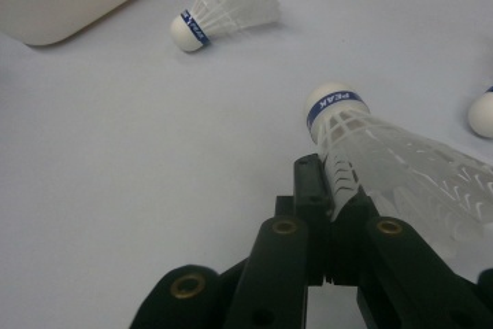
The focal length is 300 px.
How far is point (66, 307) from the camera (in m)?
0.148
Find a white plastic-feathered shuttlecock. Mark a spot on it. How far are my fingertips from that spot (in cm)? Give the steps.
Where the fingertips would meet: pixel (313, 181), depth ≈ 11.2 cm
White plastic-feathered shuttlecock: pixel (432, 188), depth ≈ 11.4 cm
Forward = object depth - fingertip depth = 11.4 - 11.2 = 0.2 cm
Right of the fingertips ≈ 4.6 cm
Down from the fingertips ≈ 0.3 cm
Total distance = sqrt(forward^2 + right^2 + down^2) = sqrt(0.2^2 + 4.6^2 + 0.3^2) = 4.6 cm
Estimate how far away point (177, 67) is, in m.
0.227
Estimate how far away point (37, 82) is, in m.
0.232
